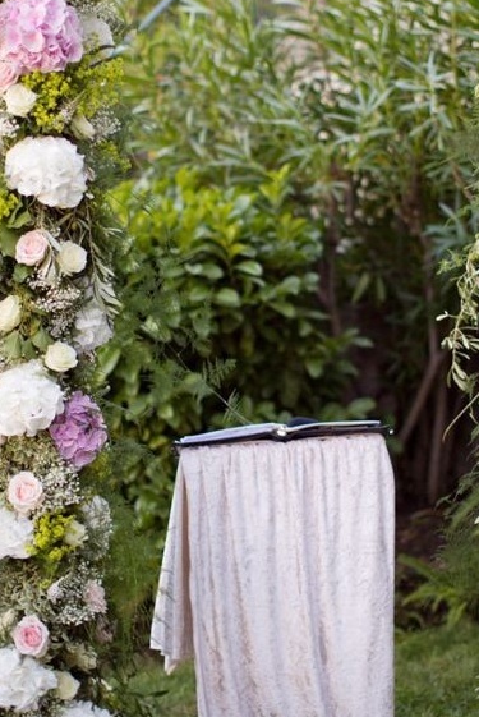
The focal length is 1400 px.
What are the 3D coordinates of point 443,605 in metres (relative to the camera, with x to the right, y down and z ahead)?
(0.86, 1.04, 5.97)

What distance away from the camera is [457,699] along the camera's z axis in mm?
4745

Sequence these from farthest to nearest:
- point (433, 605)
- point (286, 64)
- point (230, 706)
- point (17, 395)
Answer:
point (286, 64) → point (433, 605) → point (230, 706) → point (17, 395)

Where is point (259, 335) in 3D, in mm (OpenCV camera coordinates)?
(85, -96, 5832)

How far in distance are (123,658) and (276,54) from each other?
4.11 m

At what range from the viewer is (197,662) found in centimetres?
388

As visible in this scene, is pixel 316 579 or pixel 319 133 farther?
pixel 319 133

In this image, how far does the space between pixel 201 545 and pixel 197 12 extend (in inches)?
130

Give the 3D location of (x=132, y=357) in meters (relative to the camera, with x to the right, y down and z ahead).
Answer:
(-0.28, 0.00, 3.68)

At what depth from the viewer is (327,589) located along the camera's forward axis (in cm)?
389

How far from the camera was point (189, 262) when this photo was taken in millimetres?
5631

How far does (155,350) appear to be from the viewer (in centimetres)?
389

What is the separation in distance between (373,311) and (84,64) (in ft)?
11.6

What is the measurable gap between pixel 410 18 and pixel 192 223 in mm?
1387

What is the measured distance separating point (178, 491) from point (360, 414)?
89.6 inches

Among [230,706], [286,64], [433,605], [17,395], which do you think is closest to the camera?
[17,395]

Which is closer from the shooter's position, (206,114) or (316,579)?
(316,579)

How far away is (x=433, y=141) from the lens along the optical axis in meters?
6.11

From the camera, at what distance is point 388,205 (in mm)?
6467

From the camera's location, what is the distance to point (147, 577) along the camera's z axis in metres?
3.79

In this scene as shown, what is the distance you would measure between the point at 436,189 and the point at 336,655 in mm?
2933

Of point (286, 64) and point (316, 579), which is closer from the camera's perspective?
point (316, 579)

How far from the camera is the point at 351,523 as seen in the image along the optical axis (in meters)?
3.87
